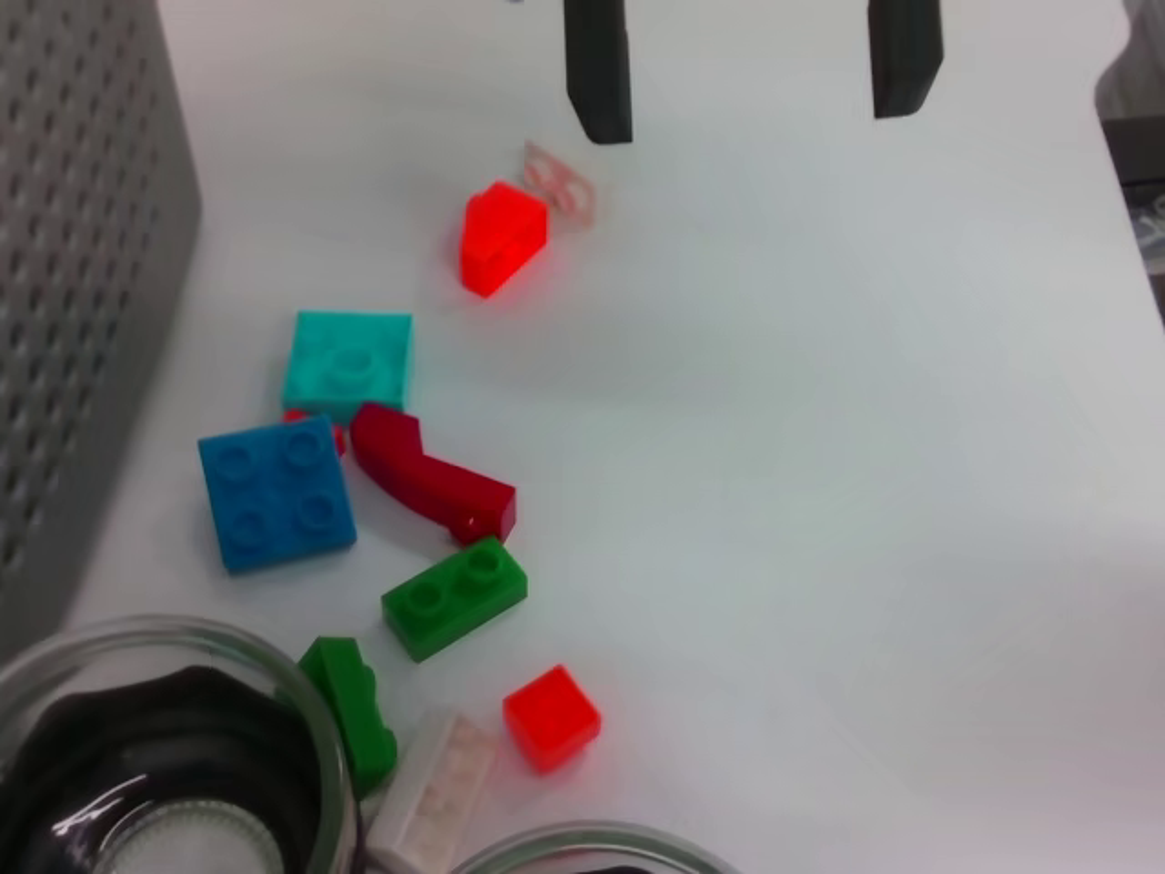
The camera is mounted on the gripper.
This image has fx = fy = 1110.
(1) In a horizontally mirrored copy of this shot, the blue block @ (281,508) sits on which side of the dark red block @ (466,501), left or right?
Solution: Right.
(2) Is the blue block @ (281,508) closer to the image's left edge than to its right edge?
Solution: Yes.
